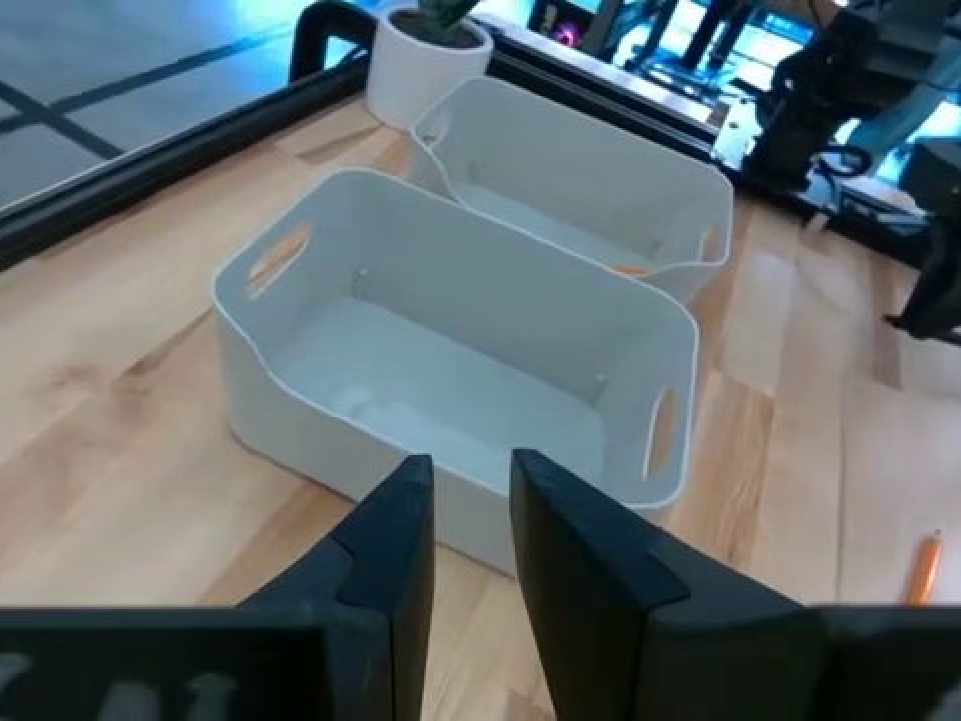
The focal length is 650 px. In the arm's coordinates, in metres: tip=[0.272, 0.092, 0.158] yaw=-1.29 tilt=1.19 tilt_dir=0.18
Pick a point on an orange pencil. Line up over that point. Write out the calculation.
Orange pencil: at (929, 549)
Going straight down, the gripper lands: below the image
Error right in the image ≈ 0.320 m
Error up in the image ≈ 0.123 m
Image right, in the arm's axes = (cos(yaw), sin(yaw)) = (cos(-1.29), sin(-1.29)) = (0.277, -0.961)
Image up, in the arm's axes = (-sin(yaw), cos(yaw)) = (0.961, 0.277)
Move = error right × image right + error up × image up = 0.320 × (0.277, -0.961) + 0.123 × (0.961, 0.277) = (0.207, -0.273) m
Goal = tip + move = (0.272, 0.092) + (0.207, -0.273) = (0.479, -0.181) m
Distance to move = √(0.207² + (-0.273)²) = 0.343 m
Lined up before moving (within 0.02 m)? 0.343 ≥ 0.02, so no
